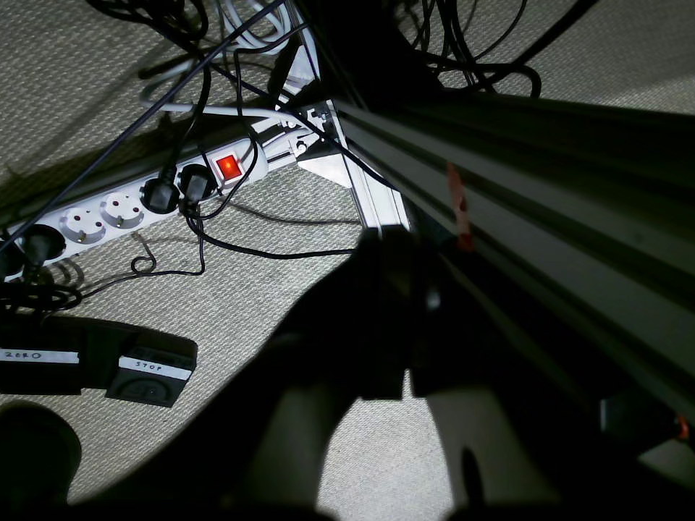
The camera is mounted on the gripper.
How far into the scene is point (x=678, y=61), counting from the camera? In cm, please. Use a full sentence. Along the camera's viewing axis, point (x=678, y=61) is 66.3 centimeters out.
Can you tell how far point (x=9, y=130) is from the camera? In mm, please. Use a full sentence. The distance from the camera to point (x=9, y=130) is 525 millimeters.
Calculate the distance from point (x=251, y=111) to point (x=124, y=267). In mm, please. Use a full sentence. The segment joining point (x=251, y=111) and point (x=124, y=267) has a length of 305 millimeters.
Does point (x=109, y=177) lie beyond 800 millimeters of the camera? no
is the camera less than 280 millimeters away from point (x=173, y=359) no
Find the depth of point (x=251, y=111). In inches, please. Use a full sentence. Point (x=251, y=111) has a depth from the camera of 19.7 inches.
